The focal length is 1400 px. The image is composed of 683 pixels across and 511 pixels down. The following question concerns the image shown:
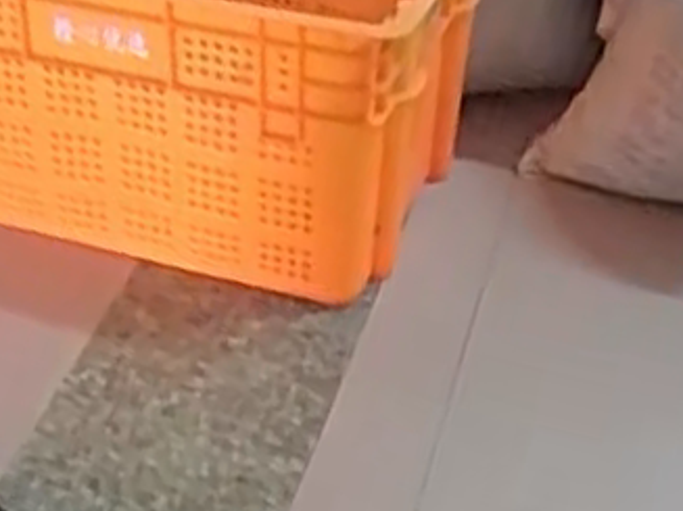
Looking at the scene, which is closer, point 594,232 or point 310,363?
point 310,363

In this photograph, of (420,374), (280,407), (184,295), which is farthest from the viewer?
(420,374)

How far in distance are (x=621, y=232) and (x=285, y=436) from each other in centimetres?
52.5

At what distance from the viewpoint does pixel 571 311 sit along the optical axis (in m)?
1.550

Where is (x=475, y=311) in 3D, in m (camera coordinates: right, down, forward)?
(0.153, 0.065, 1.612)

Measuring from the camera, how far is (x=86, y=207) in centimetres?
144.4

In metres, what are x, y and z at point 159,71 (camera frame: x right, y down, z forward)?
(-0.170, -0.171, 1.301)

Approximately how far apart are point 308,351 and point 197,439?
187mm

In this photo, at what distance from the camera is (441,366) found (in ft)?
5.229

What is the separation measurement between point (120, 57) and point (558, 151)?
595 mm

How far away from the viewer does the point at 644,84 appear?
1.563 m

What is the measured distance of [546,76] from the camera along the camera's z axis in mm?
1776

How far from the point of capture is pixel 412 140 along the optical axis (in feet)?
4.554

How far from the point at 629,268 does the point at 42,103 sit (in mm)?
651

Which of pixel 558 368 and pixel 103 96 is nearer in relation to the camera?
pixel 103 96

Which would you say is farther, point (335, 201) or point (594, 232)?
point (594, 232)

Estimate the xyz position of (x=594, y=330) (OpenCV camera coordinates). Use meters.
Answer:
(0.274, 0.082, 1.528)

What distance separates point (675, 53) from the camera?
4.925ft

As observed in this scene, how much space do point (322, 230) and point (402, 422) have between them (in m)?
0.319

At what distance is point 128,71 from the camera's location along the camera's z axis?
131.3 centimetres

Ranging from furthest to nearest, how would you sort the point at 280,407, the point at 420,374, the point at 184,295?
the point at 420,374 > the point at 184,295 > the point at 280,407

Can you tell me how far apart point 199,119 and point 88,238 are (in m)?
0.226

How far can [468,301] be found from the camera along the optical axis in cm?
161.5
